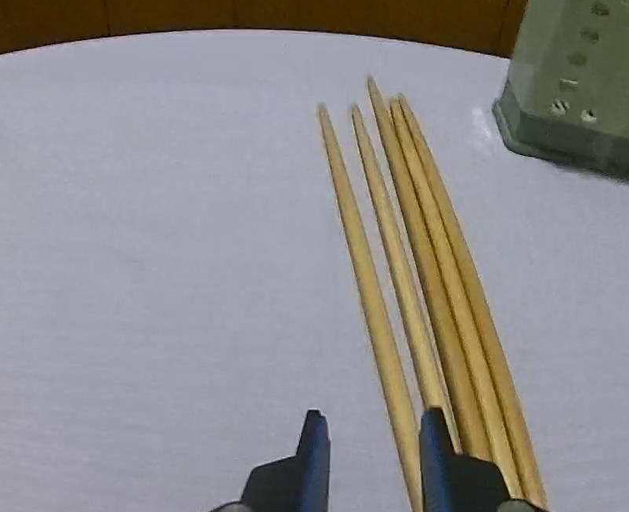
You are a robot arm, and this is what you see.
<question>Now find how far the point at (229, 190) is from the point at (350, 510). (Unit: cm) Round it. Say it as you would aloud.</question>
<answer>Fourteen centimetres</answer>
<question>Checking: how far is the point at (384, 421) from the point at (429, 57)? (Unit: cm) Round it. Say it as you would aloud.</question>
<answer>Twenty-seven centimetres</answer>
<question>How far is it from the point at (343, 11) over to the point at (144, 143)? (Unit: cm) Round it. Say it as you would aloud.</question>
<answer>One hundred nineteen centimetres</answer>
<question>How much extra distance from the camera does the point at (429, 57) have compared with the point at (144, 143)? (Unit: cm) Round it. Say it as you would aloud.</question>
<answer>Nine centimetres</answer>
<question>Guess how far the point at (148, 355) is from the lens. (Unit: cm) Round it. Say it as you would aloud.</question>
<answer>Fifteen centimetres</answer>
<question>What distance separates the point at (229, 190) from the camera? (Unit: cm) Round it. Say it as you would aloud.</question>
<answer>Twenty-one centimetres</answer>
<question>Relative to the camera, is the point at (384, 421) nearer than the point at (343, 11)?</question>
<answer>Yep</answer>
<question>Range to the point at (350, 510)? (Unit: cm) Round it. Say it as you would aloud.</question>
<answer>Twelve centimetres</answer>
